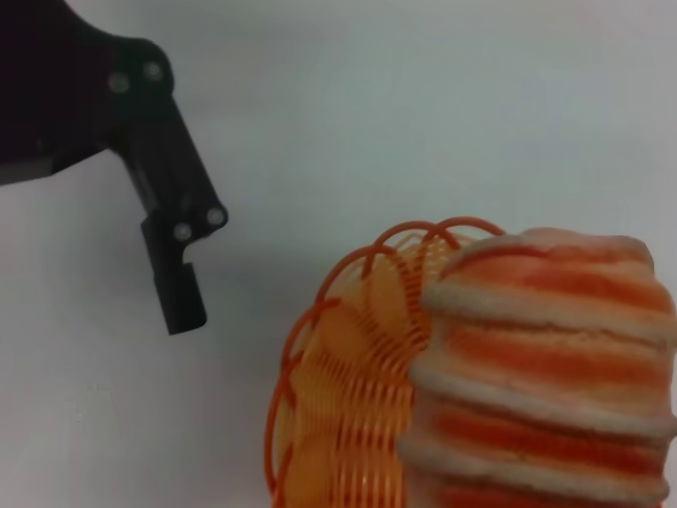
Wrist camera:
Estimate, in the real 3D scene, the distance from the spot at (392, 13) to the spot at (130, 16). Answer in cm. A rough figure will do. 13
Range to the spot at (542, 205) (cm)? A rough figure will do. 35
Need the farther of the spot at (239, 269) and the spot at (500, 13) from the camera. spot at (500, 13)
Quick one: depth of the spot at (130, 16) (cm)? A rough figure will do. 36
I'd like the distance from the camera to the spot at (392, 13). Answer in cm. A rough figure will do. 38
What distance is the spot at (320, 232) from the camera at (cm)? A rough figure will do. 33
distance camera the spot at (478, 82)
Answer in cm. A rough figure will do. 37
